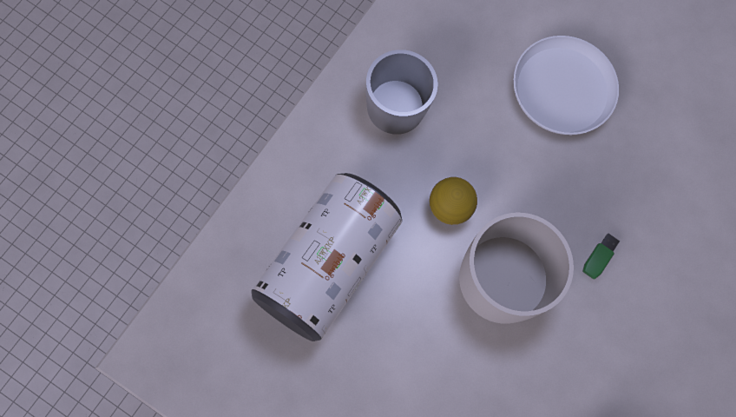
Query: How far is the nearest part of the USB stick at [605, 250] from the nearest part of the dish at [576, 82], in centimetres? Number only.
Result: 8.9
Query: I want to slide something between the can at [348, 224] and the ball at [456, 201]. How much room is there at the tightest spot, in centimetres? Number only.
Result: 2.9
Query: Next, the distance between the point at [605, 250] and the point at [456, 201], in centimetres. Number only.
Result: 13.8
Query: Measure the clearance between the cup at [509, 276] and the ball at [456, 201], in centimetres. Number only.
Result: 1.7
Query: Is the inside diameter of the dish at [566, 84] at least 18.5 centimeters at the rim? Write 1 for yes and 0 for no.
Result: 0
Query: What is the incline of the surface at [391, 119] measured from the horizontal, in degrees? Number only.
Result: 87
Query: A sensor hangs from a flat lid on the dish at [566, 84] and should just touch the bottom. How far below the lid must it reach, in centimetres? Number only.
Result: 1.1
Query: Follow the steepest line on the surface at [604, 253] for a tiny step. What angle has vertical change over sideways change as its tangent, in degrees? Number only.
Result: 1
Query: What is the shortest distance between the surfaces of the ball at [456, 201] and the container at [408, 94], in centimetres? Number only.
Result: 5.4
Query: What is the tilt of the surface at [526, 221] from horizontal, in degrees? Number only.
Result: 89
